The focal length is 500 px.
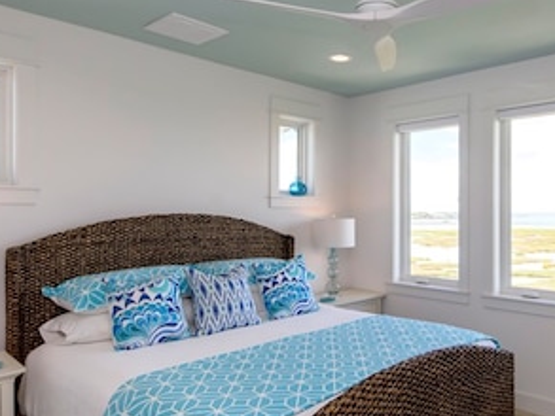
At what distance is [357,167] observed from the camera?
15.4 feet

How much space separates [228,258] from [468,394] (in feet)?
6.76

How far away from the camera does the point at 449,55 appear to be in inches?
131

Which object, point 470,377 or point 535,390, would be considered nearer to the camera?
point 470,377

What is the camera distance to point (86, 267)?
3278mm

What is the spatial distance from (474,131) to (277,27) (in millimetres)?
1721

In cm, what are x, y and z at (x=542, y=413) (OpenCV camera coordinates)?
(189, 147, 323)

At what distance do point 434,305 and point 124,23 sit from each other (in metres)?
3.01

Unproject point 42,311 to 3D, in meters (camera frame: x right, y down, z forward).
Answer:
(-1.25, 0.58, 3.11)

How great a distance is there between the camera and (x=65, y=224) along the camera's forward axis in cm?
333

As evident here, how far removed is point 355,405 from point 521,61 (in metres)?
2.81

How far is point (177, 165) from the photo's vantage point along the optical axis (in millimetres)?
3786

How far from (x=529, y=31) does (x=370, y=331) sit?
2039 millimetres

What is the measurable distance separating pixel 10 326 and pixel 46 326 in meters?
0.20

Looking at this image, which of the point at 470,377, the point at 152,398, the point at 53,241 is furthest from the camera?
the point at 53,241

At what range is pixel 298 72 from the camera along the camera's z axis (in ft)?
13.2

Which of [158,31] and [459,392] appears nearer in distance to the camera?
[459,392]

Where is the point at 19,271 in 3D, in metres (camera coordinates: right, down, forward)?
(-1.34, 0.35, 3.07)

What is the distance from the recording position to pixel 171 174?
376cm

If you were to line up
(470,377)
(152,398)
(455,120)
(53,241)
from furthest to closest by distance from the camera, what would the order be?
(455,120) > (53,241) > (470,377) > (152,398)

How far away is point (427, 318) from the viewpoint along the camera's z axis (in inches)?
159

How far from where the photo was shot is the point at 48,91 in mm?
3271

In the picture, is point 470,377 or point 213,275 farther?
point 213,275
